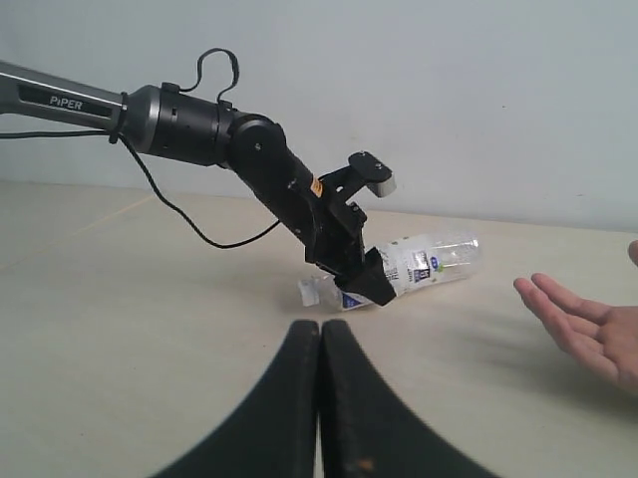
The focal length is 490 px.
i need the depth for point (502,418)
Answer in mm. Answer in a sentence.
Point (502,418) has a depth from the camera of 403 millimeters.
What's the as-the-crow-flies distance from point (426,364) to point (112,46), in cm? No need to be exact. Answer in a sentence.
Point (426,364) and point (112,46) sit about 85 centimeters from each other.
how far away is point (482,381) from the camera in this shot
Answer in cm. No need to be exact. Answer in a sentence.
Along the camera's viewing axis, point (482,381) is 44 centimeters out.
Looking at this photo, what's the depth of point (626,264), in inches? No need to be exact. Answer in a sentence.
The distance from the camera to point (626,264) is 23 inches.
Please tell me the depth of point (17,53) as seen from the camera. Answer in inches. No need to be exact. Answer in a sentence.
In this image, the depth of point (17,53) is roughly 44 inches.
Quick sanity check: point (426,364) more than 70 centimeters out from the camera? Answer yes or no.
No
